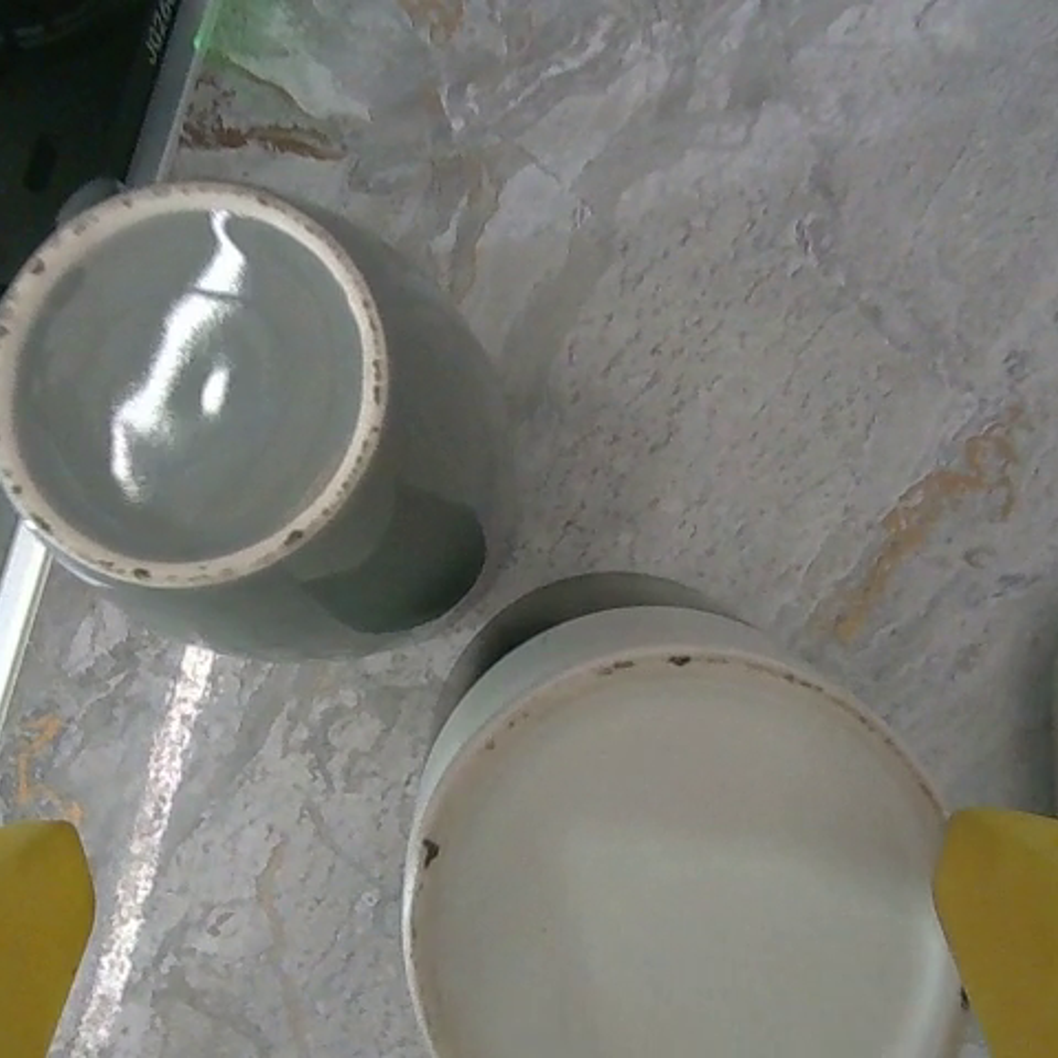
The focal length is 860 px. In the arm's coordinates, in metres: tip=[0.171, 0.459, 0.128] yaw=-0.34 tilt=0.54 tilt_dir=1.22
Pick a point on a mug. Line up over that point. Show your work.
Mug: pixel (245, 413)
Going straight down, the gripper lands at: (514, 836)
Offset right in the picture ~ -0.034 m
Offset up in the picture ~ 0.053 m
Picture right, in the arm's axes = (cos(yaw), sin(yaw)) = (cos(-0.34), sin(-0.34)) = (0.943, -0.333)
Picture up, in the arm's axes = (-sin(yaw), cos(yaw)) = (0.333, 0.943)
Move = offset right * picture right + offset up * picture up = -0.034 * (0.943, -0.333) + 0.053 * (0.333, 0.943) = (-0.014, 0.061) m
Target = tip + move = (0.171, 0.459) + (-0.014, 0.061) = (0.157, 0.520) m
Distance to move = sqrt((-0.014)**2 + 0.061**2) = 0.063 m
Already lined up (within 0.02 m)? 0.063 >= 0.02, so no
